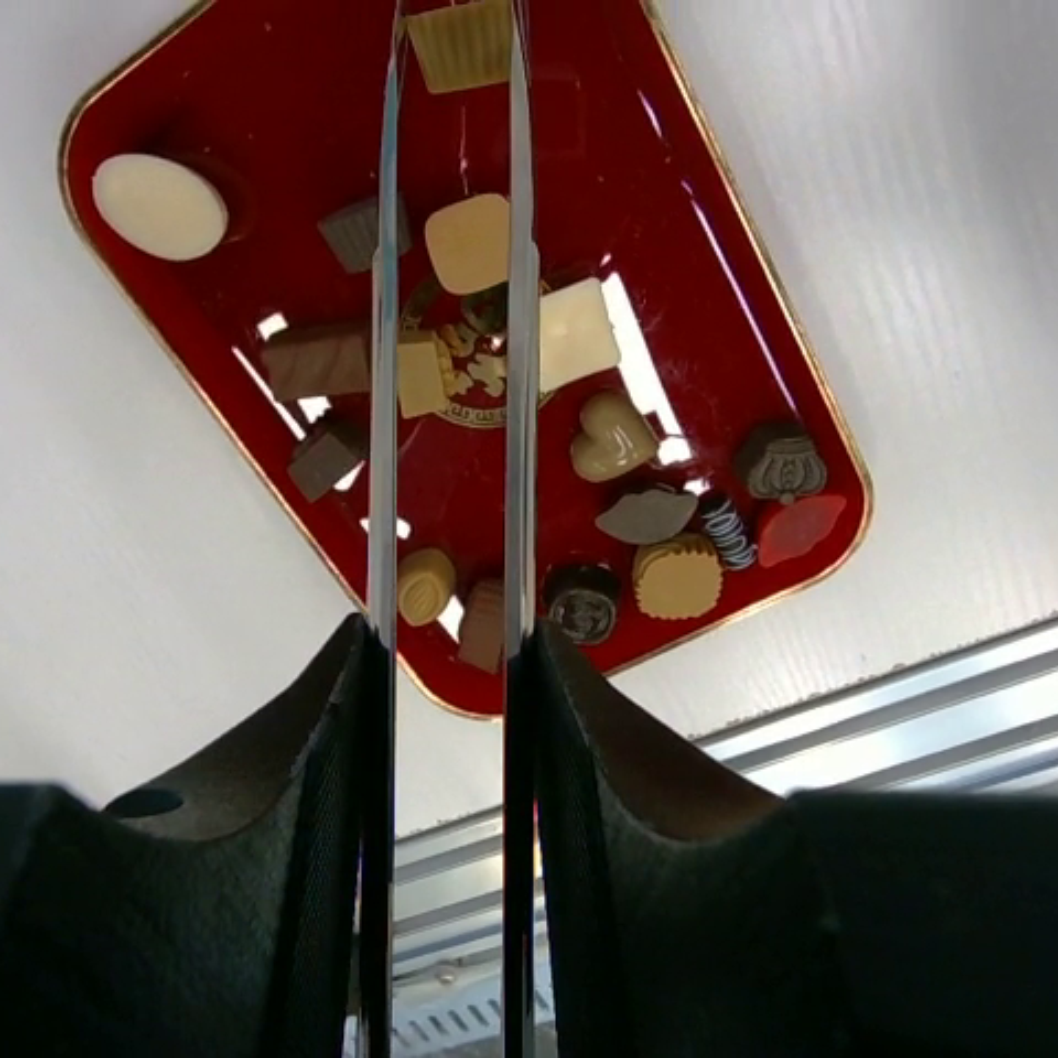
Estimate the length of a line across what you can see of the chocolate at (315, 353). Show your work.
True size ≈ 2.1 cm
Endpoints: (313, 326), (320, 394)
Size in pixels = sqrt((320 - 313)^2 + (394 - 326)^2) = 68 px
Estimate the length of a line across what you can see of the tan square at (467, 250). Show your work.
True size ≈ 2.7 cm
Endpoints: (467, 199), (467, 294)
Size in pixels = 294 - 199 = 95 px
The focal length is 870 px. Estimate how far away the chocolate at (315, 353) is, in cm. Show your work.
Distance from the camera = focal length * true size / size in pixels = 870 * 2.1 / 68 = 26.9 cm
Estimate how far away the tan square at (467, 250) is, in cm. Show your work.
Distance from the camera = focal length * true size / size in pixels = 870 * 2.7 / 95 = 24.7 cm
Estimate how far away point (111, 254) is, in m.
0.26
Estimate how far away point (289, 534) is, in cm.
31.3
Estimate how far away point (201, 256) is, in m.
0.27
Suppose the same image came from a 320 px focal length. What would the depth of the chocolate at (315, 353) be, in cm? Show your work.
Distance from the camera = focal length * true size / size in pixels = 320 * 2.1 / 68 = 9.9 cm
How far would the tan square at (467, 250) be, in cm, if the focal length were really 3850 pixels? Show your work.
Distance from the camera = focal length * true size / size in pixels = 3850 * 2.7 / 95 = 109.4 cm
